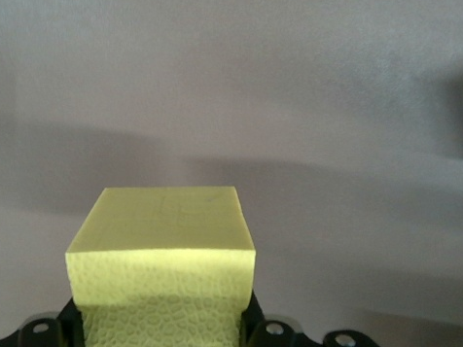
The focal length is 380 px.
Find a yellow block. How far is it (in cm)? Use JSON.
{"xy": [160, 258], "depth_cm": 12.0}
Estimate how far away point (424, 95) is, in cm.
24.4
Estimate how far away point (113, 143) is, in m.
0.26
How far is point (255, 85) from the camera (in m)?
0.24
